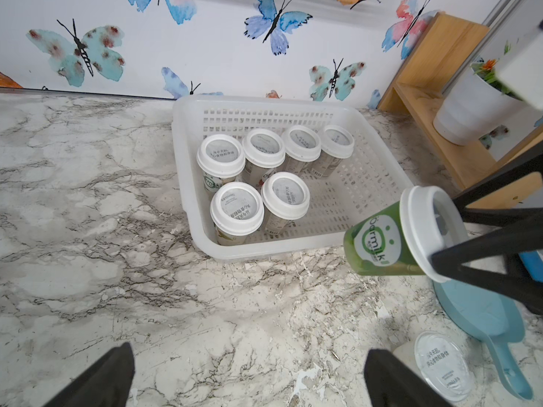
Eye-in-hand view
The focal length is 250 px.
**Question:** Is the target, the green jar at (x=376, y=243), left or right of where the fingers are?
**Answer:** right

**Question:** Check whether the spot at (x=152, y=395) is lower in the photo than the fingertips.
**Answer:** yes

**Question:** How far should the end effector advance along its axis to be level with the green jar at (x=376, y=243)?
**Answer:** approx. 105 mm

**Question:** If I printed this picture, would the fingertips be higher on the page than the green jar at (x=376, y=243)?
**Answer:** no

